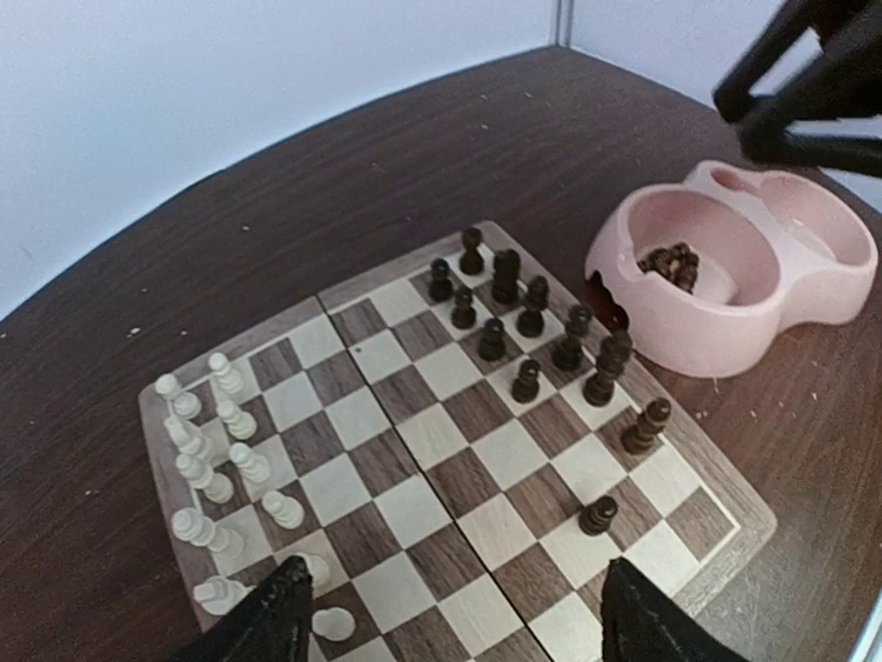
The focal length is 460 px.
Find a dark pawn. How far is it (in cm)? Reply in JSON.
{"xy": [470, 261], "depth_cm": 31.5}
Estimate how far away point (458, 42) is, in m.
0.578
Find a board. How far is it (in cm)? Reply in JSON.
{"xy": [443, 490], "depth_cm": 22.8}
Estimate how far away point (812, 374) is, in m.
0.286
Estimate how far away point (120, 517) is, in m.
0.237
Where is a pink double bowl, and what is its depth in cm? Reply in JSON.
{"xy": [788, 255], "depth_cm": 29.0}
